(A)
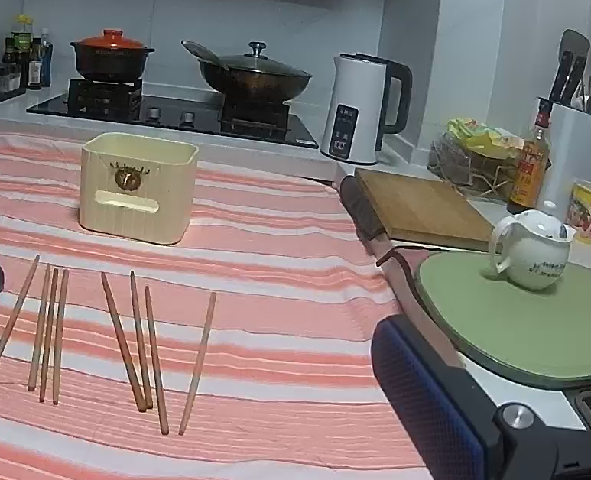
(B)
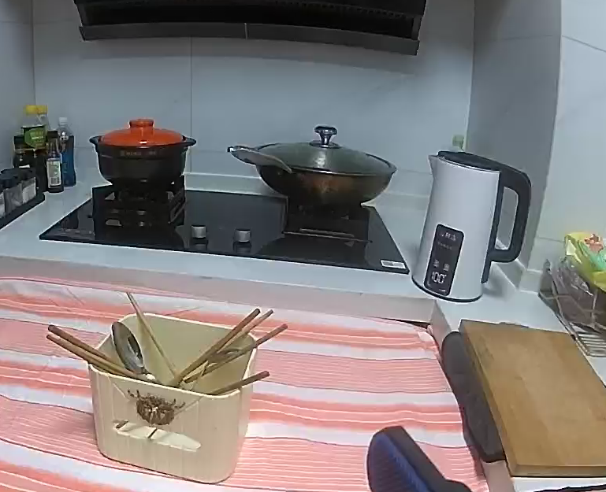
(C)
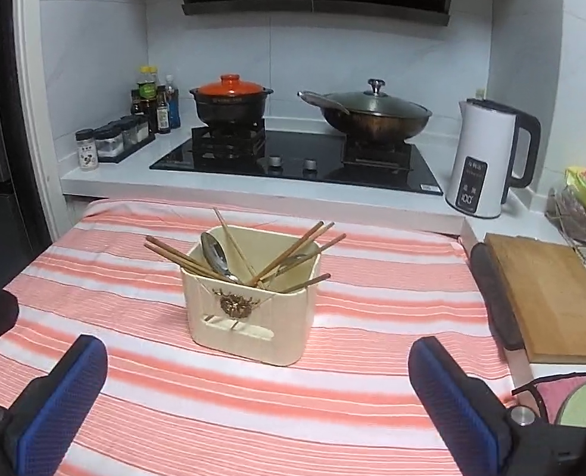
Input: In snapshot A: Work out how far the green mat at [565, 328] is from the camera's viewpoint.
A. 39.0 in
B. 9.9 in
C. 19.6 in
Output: C. 19.6 in
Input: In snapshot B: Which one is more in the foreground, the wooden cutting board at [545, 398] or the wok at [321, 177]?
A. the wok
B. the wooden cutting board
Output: B. the wooden cutting board
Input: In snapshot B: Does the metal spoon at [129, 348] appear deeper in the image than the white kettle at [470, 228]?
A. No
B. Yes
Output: A. No
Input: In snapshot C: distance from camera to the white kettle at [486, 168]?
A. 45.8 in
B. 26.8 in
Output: B. 26.8 in
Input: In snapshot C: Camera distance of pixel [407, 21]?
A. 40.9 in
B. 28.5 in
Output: A. 40.9 in
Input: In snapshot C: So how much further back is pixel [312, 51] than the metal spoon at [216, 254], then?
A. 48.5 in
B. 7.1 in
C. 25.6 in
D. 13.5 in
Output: C. 25.6 in
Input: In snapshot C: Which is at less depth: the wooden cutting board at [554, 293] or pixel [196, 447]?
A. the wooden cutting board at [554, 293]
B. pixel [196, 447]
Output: B. pixel [196, 447]
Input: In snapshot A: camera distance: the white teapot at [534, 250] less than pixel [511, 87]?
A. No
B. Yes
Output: B. Yes
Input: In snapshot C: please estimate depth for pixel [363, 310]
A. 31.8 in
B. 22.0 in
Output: B. 22.0 in
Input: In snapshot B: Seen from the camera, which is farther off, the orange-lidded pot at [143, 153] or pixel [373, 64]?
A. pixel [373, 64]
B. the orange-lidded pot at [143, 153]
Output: A. pixel [373, 64]
